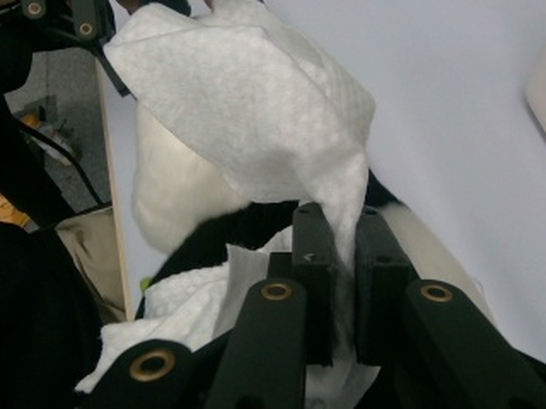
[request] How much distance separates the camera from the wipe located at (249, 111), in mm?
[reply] Roughly 101 mm.
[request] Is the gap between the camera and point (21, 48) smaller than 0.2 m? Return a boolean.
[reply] False
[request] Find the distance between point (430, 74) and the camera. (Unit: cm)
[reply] Roughly 31.9 cm.
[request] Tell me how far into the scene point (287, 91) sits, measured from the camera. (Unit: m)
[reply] Roughly 0.095 m.
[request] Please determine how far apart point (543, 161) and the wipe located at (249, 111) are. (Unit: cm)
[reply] Roughly 26.3 cm.
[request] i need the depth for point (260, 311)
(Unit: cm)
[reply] Roughly 6.4 cm.
